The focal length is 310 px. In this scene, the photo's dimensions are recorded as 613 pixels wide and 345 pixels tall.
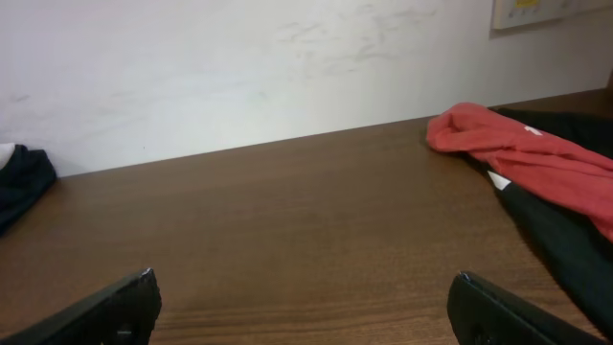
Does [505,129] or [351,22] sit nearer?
[505,129]

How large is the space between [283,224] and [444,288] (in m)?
0.20

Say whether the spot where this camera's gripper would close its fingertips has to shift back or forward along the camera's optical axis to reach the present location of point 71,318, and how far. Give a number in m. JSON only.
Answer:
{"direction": "back", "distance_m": 0.033}

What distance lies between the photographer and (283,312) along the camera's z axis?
0.29 m

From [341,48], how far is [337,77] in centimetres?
5.1

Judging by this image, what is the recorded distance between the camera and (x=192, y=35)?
0.55 meters

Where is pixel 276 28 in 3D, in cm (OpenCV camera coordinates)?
(-4.8, -25.1, 54.3)

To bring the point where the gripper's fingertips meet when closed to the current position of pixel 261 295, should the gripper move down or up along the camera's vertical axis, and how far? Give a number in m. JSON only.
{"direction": "down", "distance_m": 0.089}

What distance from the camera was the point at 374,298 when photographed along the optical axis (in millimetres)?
283

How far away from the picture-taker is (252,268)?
0.34m

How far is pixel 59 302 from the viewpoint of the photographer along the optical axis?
349 millimetres

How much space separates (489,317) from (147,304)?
0.09 meters

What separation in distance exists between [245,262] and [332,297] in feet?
0.37

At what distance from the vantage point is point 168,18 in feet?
1.74

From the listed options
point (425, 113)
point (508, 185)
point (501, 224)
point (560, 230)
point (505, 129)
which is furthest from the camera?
point (425, 113)

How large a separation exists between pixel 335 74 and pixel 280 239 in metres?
0.34

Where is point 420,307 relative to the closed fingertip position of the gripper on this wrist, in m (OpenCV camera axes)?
(0.101, 0.083, 0.173)

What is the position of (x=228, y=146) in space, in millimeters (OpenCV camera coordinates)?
(-156, -53, 645)

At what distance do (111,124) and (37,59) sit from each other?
0.16 metres

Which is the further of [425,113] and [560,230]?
[425,113]

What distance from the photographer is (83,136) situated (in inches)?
24.76

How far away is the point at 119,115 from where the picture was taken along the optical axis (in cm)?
60.9

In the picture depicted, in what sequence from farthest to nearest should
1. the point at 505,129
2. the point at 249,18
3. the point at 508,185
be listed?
the point at 249,18
the point at 505,129
the point at 508,185

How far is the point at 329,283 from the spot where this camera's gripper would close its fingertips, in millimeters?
227

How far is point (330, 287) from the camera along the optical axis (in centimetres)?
30.2

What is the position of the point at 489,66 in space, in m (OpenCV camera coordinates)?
(0.348, -0.196, 0.575)

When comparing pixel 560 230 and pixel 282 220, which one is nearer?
pixel 560 230
